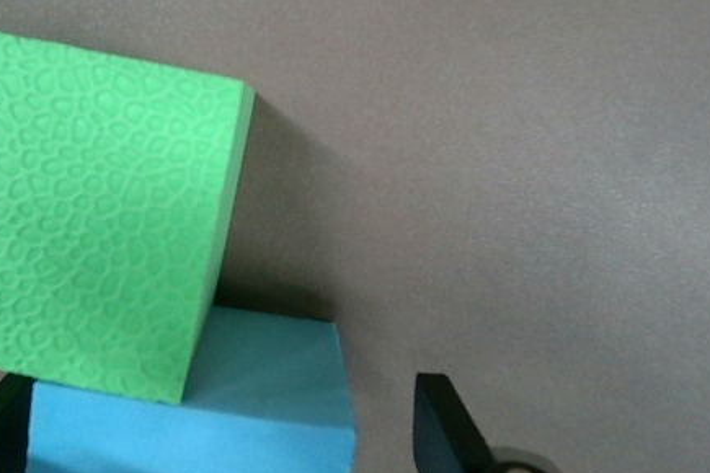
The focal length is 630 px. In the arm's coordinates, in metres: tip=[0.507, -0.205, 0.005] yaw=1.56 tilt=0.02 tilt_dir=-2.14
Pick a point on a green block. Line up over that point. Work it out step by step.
Green block: at (57, 185)
Spot straight below the gripper: (228, 414)
Offset right in the picture ≈ -0.025 m
Offset up in the picture ≈ 0.065 m
Picture right, in the arm's axes = (cos(yaw), sin(yaw)) = (cos(1.56), sin(1.56)) = (0.011, 1.000)
Picture up, in the arm's axes = (-sin(yaw), cos(yaw)) = (-1.000, 0.011)
Move = offset right × picture right + offset up × picture up = -0.025 × (0.011, 1.000) + 0.065 × (-1.000, 0.011) = (-0.065, -0.024) m
New position = tip + move = (0.507, -0.205) + (-0.065, -0.024) = (0.442, -0.229) m
Distance to move = √((-0.065)² + (-0.024)²) = 0.069 m
Lined up already (within 0.02 m)? 0.069 ≥ 0.02, so no
